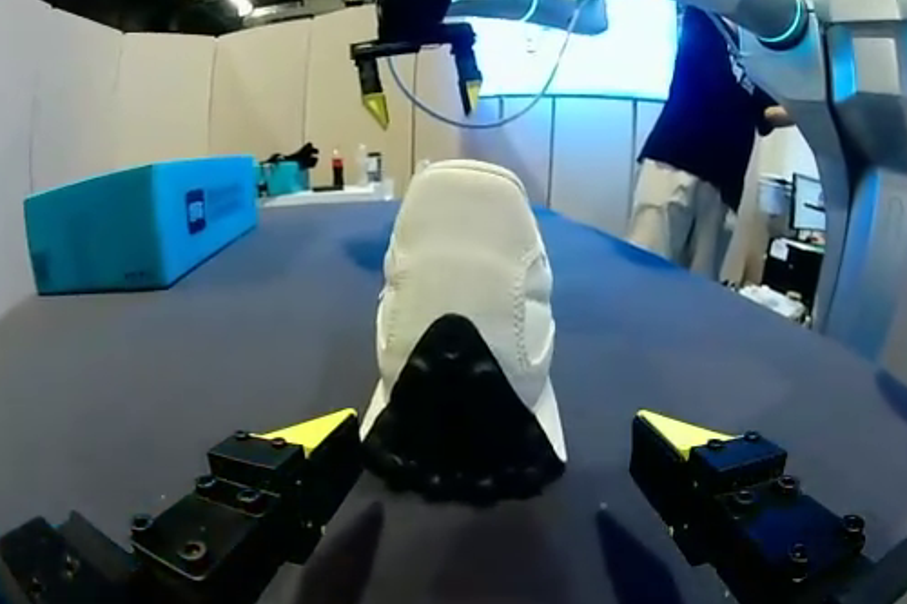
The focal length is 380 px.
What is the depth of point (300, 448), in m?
0.071
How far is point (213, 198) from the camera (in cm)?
43.7
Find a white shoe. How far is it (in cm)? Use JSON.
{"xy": [459, 425], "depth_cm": 12.3}
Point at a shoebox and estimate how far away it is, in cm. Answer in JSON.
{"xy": [195, 209], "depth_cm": 38.1}
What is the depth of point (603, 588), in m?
0.093
